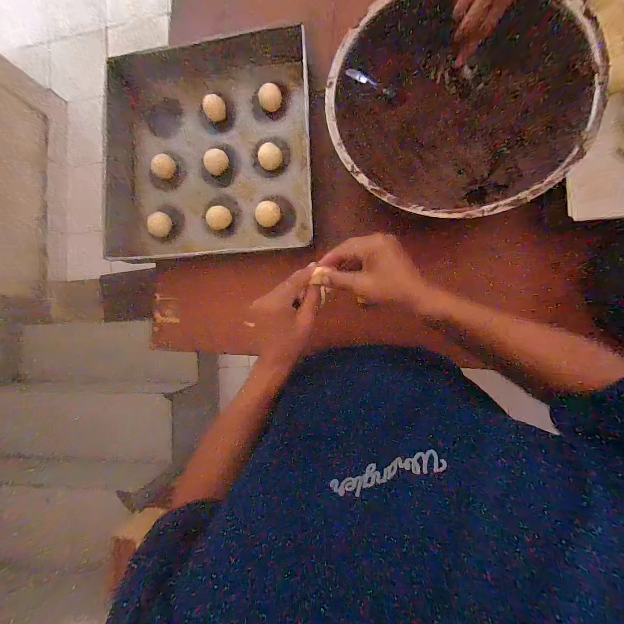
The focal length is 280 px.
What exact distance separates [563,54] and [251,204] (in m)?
0.51

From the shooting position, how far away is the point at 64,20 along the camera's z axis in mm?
1582

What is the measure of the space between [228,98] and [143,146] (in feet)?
0.67

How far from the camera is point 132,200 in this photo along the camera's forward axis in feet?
1.89

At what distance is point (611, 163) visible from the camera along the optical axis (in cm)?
47.5

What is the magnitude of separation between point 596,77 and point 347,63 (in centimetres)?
33.2

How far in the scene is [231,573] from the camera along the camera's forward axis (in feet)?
0.83

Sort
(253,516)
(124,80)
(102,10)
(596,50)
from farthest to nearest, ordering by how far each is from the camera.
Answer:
(102,10)
(124,80)
(596,50)
(253,516)

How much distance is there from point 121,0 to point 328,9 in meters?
1.79

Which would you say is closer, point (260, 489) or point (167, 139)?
point (260, 489)

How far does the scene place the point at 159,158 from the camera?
57.2 cm

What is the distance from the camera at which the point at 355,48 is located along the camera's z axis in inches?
16.77

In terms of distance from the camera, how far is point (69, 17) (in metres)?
1.58

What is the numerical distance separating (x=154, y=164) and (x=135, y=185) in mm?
61

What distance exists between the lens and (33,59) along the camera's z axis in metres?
1.60

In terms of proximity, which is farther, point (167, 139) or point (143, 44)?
point (143, 44)

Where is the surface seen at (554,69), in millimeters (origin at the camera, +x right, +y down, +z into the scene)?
(335, -334, 386)

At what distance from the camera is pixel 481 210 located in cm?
37.7

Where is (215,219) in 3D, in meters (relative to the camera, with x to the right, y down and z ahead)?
(-0.191, -0.184, 0.555)

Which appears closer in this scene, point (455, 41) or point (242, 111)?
point (455, 41)

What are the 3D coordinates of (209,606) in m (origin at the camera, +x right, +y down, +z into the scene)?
(-0.086, 0.248, 0.236)

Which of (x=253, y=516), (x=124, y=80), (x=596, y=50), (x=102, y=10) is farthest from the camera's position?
(x=102, y=10)

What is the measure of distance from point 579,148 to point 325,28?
58.0cm
